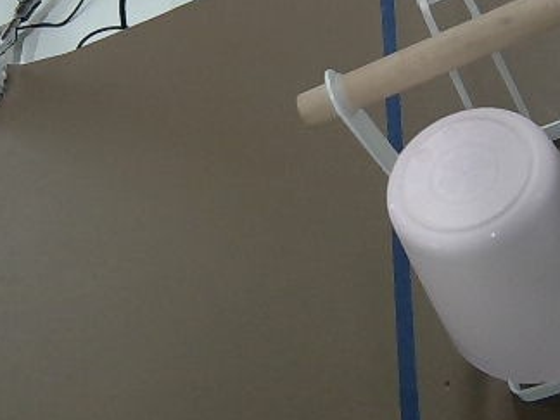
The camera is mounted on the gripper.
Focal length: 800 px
Q: Tell me the distance from the camera to pixel (x=261, y=275). (Unit: mm) Digits only.
A: 488
Q: please estimate depth for pixel (x=479, y=33)
(Unit: mm) Digits only.
A: 254
Q: the depth at pixel (x=477, y=358) in mm? Digits only.
A: 294
